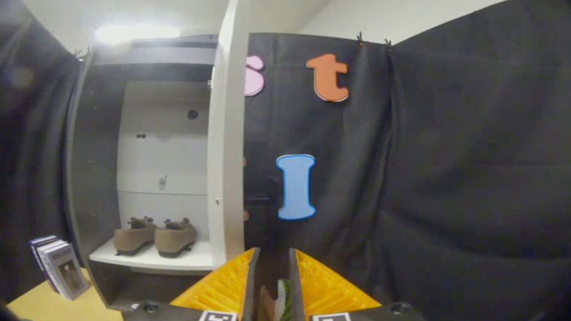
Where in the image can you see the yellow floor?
(66, 317)

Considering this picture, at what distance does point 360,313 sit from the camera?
0.230 ft

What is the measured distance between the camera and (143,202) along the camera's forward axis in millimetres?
675

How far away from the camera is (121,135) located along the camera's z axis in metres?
0.672

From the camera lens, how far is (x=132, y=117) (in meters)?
0.690

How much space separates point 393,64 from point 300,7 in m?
1.377

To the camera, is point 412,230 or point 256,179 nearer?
point 412,230

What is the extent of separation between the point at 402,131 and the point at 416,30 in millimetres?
556

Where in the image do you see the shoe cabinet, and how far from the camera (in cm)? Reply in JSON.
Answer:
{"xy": [89, 177], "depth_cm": 46.0}

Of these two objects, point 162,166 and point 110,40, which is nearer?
point 110,40

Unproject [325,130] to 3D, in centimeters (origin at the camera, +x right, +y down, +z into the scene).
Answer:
(16.1, -14.0, 93.5)

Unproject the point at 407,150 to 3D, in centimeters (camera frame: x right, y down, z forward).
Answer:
(46.5, -4.3, 81.1)

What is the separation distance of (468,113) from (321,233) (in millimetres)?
758

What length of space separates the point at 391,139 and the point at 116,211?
3.582ft

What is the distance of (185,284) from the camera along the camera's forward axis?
0.654 meters

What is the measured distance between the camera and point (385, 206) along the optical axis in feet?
2.925

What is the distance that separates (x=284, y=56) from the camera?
93.5 centimetres

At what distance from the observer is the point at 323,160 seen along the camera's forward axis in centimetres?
93.7

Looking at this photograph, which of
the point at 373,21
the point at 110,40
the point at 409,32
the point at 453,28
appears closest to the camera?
the point at 110,40
